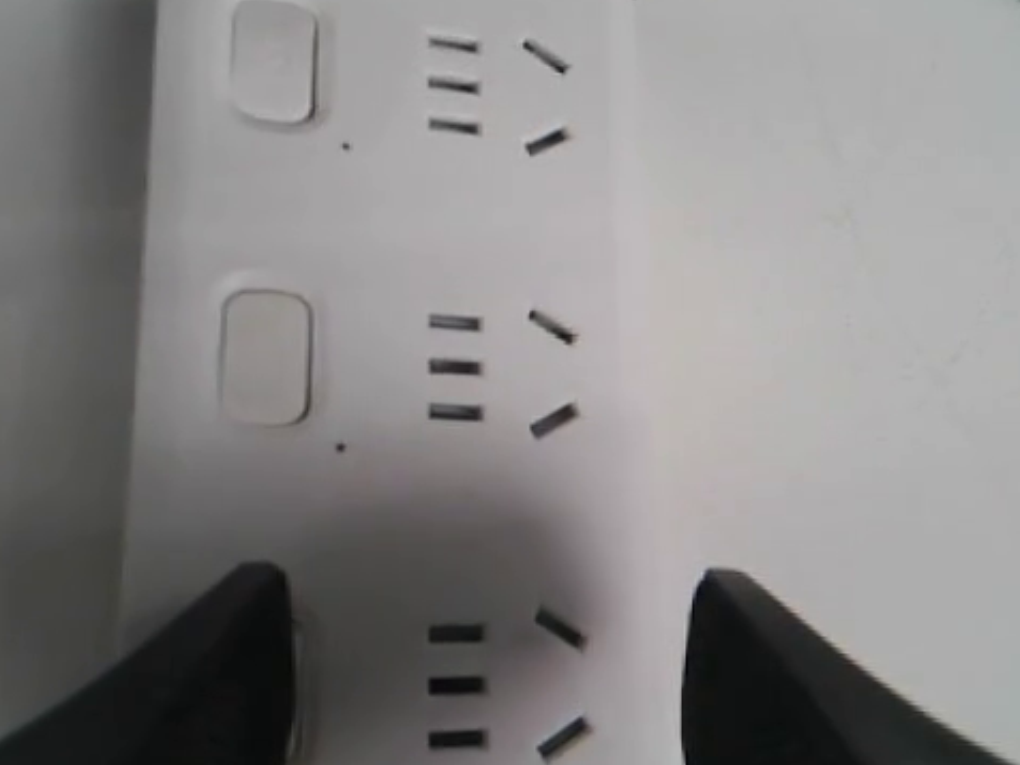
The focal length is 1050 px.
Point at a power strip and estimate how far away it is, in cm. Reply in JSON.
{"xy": [380, 410], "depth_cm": 14.1}
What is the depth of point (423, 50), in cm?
15.4
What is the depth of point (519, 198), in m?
0.154
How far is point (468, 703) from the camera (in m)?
0.136
